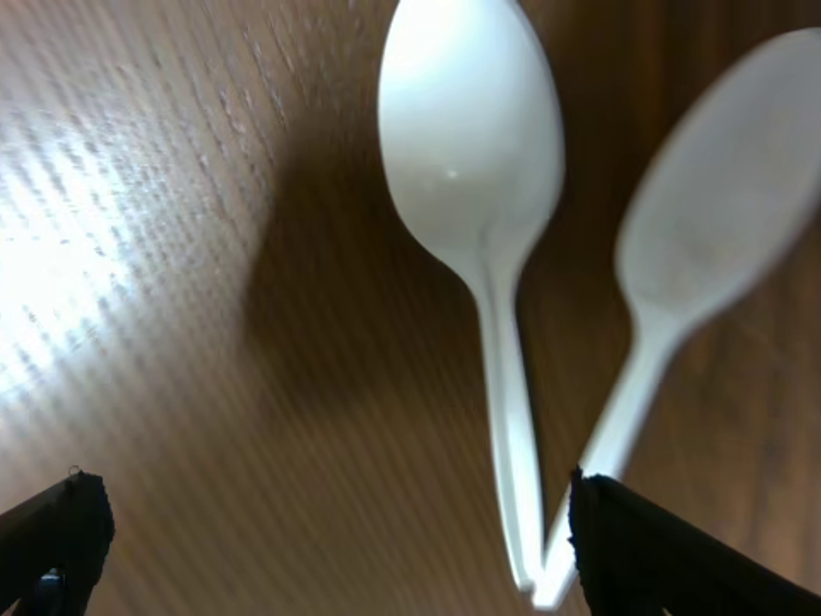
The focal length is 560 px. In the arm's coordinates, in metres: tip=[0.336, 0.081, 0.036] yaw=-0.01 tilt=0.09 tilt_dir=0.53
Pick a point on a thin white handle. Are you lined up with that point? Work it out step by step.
Thin white handle: pixel (621, 421)
Where the gripper would land: (316, 368)
Gap right in the image ≈ 0.081 m
Gap up in the image ≈ -0.016 m
Image right, in the arm's axes = (cos(yaw), sin(yaw)) = (cos(-0.01), sin(-0.01)) = (1.000, -0.010)
Image up, in the arm's axes = (-sin(yaw), cos(yaw)) = (0.010, 1.000)
Move = gap right · image right + gap up · image up = 0.081 · (1.000, -0.010) + (-0.016) · (0.010, 1.000) = (0.081, -0.017) m
Target = tip + move = (0.336, 0.081) + (0.081, -0.017) = (0.417, 0.064) m
Length of the move = √(0.081² + (-0.017)²) = 0.083 m
Lined up (within 0.02 m)? 0.083 ≥ 0.02, so no
